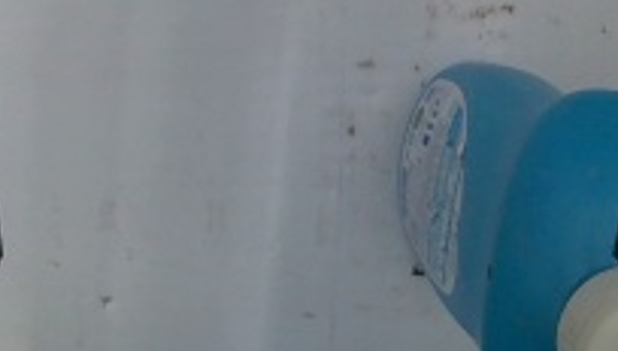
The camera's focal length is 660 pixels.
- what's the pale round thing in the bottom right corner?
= looks like a bottle cap
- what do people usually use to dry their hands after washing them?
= a towel
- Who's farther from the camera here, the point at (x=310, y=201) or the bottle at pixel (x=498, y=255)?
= point at (x=310, y=201)
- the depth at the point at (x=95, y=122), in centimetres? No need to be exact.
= 31
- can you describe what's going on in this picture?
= two blue plastic bottles sit at the right side, one overlapping the other, against a whitish surface with dark specks and smudges. the one further back has a pale label, and the rest of the view is mostly empty. the picture is a bit blurry.
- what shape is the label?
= it's a long shape with rounded ends, curving along the side it's stuck on.
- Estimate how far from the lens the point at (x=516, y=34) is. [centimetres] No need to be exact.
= 30
